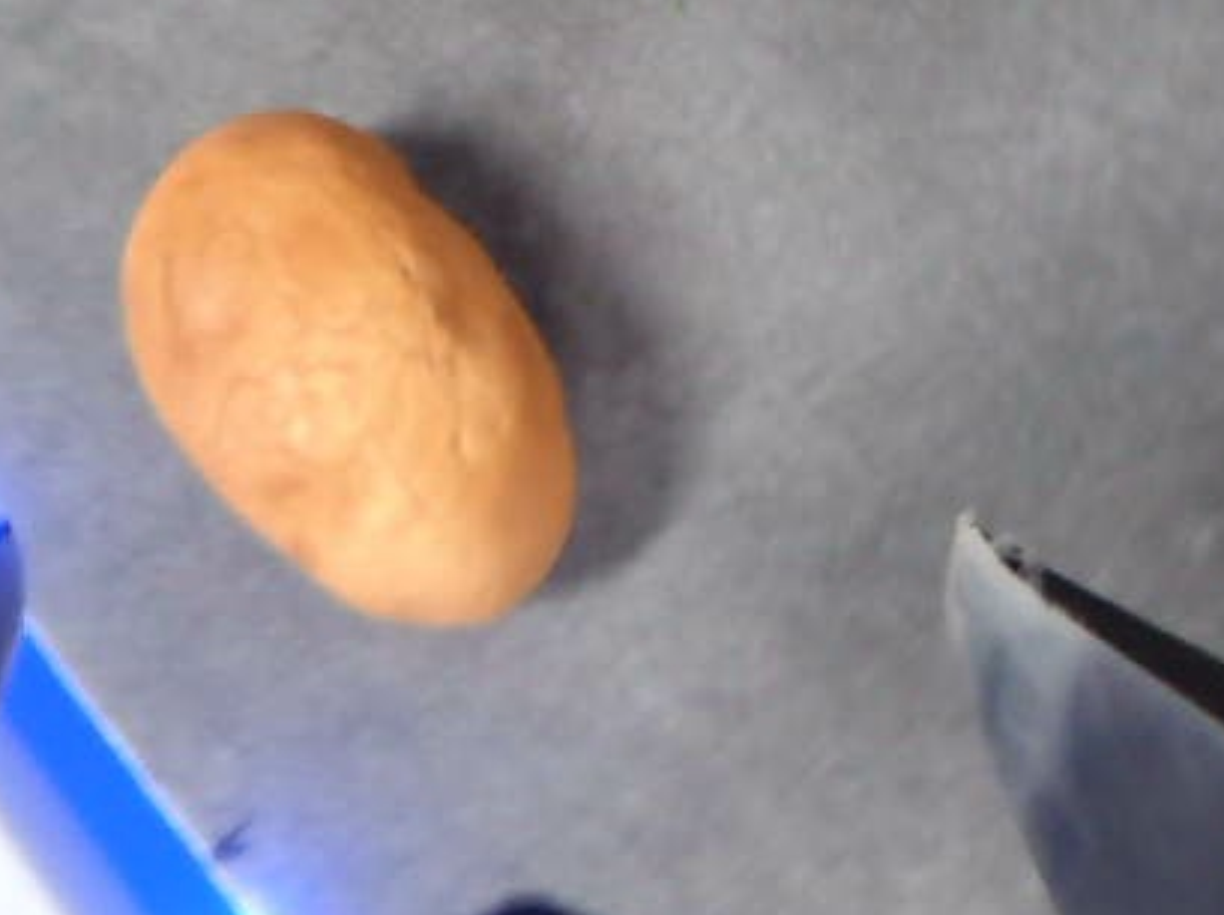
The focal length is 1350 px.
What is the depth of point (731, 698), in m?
0.238
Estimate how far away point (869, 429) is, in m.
0.238
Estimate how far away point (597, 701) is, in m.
0.243
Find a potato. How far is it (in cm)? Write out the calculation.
Location: (339, 357)
Edges: (164, 170), (544, 577)
Size in the image = √((544 − 164)² + (577 − 170)²) = 557 px
True size ≈ 9.1 cm
Depth = focal length × true size ÷ size in the image = 1350 × 9.1 ÷ 557 = 22.1 cm
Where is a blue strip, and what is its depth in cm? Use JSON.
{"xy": [40, 769], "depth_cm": 8.3}
